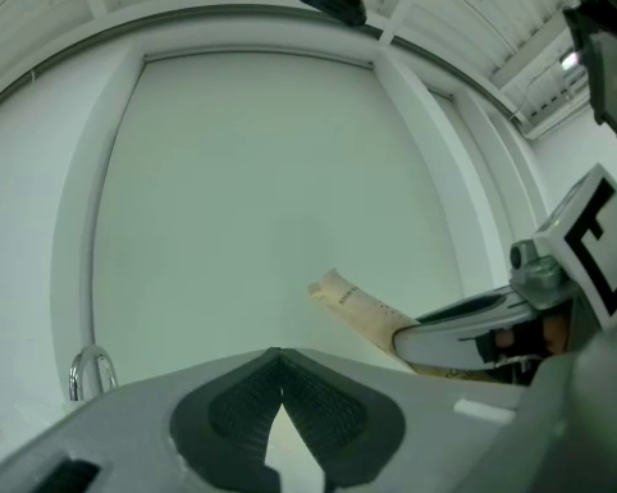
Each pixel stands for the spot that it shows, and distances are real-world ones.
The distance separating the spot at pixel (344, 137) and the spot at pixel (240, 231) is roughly 65.3 cm.
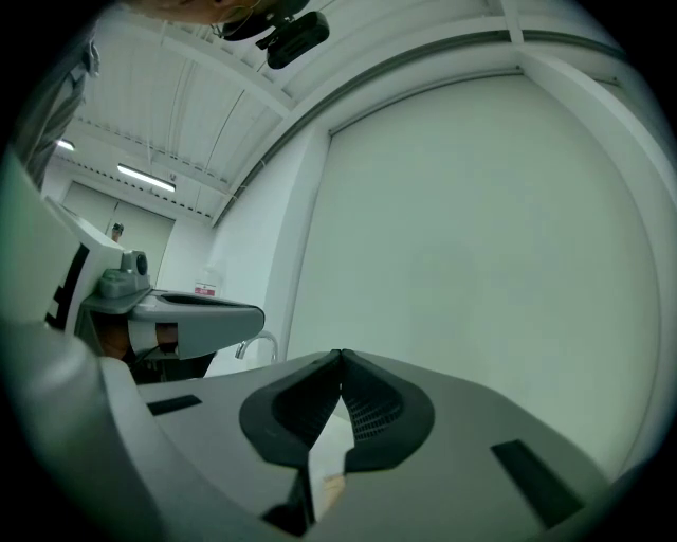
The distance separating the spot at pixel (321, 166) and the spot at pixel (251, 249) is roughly 77.2 cm.
